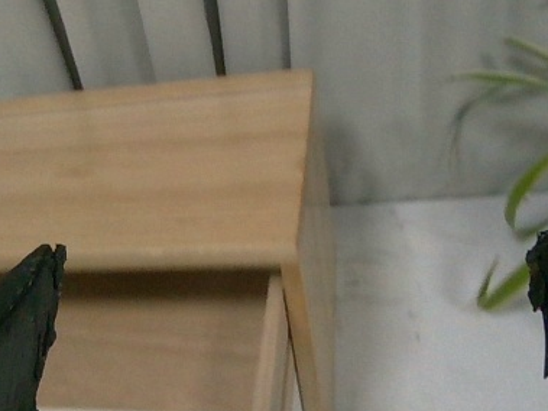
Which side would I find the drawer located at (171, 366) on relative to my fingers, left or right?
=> Left.
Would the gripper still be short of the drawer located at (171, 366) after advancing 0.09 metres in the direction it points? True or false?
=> True.
